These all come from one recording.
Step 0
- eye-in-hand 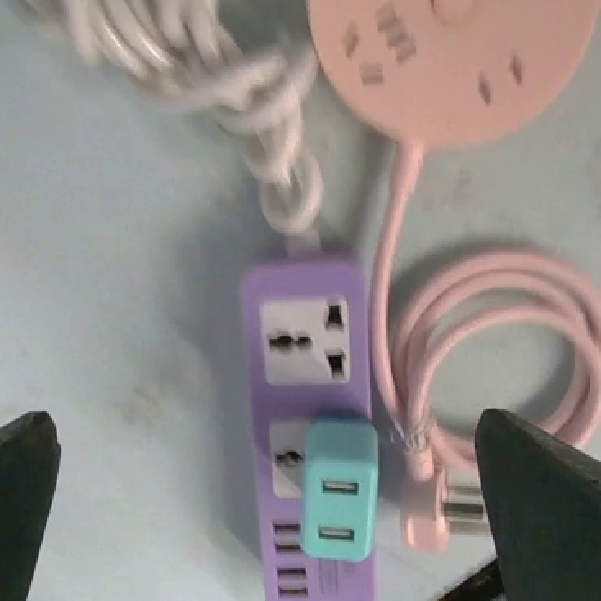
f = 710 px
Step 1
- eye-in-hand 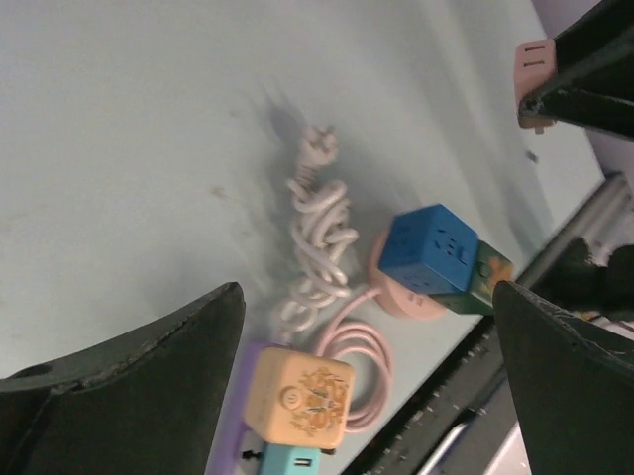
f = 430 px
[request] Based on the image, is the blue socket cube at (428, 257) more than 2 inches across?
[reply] yes
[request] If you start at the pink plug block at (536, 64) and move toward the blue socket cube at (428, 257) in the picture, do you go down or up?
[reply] down
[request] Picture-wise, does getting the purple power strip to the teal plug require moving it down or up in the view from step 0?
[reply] down
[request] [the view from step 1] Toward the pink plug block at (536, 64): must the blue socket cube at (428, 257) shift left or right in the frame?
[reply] right
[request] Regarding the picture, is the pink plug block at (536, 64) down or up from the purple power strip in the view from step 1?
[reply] up
